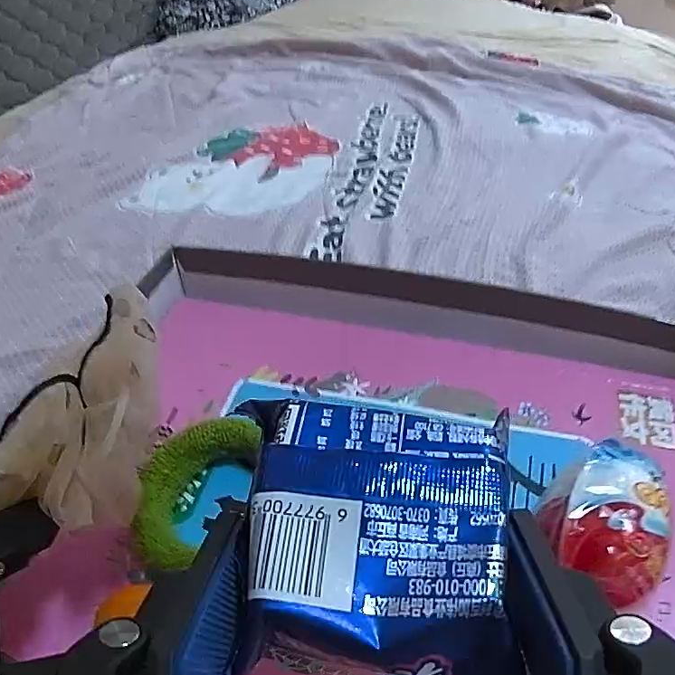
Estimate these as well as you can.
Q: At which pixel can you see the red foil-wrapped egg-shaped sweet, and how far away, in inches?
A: (609, 525), 6.0 inches
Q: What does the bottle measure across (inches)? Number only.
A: bottle not found
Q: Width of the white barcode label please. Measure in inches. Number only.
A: 0.8
